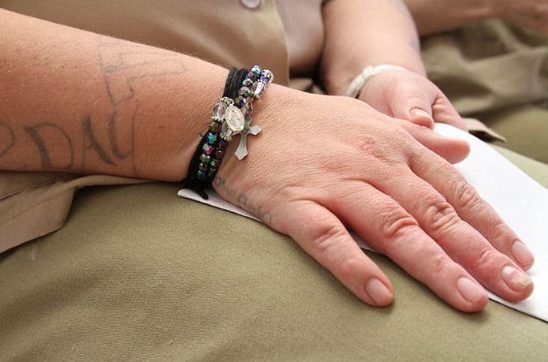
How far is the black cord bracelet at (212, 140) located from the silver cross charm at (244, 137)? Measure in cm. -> about 1.7 centimetres
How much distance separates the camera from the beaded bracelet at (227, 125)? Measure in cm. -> about 39.8 centimetres
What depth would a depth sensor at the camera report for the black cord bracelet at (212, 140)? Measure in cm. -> about 40.0 centimetres
